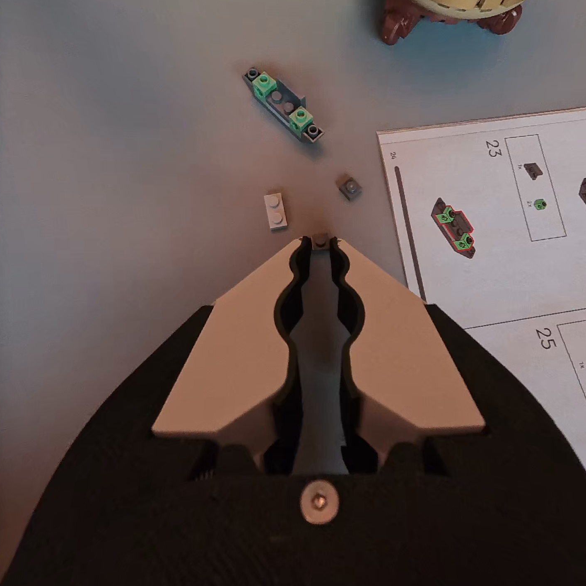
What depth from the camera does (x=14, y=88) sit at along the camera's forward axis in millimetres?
169

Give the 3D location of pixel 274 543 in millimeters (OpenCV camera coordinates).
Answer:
(-2, 34, 49)

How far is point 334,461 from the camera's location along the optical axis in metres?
0.145

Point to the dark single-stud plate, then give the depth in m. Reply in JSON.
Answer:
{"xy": [349, 187], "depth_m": 0.153}

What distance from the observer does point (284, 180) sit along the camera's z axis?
6.24 inches

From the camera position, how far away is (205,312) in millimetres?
97

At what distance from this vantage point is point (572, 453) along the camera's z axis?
0.189ft

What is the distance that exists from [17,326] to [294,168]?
139mm

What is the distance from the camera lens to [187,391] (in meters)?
0.076

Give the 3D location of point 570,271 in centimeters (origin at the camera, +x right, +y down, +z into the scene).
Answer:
(13.2, -1.1, 14.5)

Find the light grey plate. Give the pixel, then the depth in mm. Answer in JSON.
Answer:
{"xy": [274, 212], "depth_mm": 153}

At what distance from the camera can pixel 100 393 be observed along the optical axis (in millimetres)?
153

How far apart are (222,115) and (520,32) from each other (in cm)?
16.6

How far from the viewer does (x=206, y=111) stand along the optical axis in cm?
16.4

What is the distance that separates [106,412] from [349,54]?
18.6 centimetres

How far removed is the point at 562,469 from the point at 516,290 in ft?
0.367
